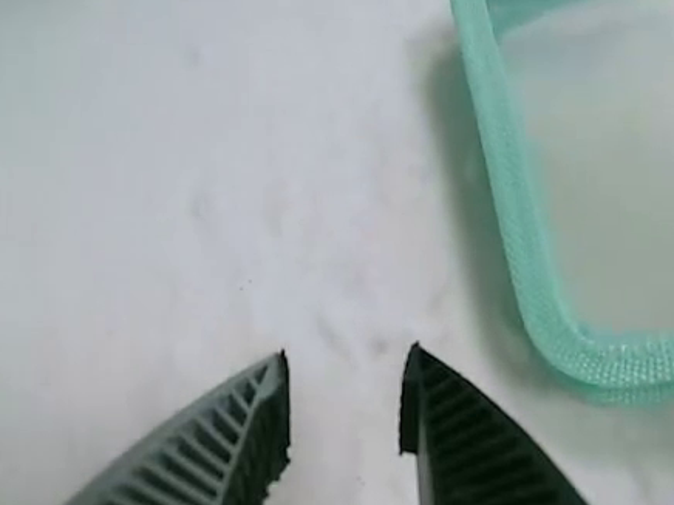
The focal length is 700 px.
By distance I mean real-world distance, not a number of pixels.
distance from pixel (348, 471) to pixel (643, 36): 14.9 cm
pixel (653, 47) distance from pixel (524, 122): 4.2 cm
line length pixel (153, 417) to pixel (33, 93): 13.9 cm
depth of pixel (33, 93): 25.9 cm
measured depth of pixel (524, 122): 20.3 cm
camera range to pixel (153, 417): 19.4 cm
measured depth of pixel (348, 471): 17.5 cm
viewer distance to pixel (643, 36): 20.5 cm
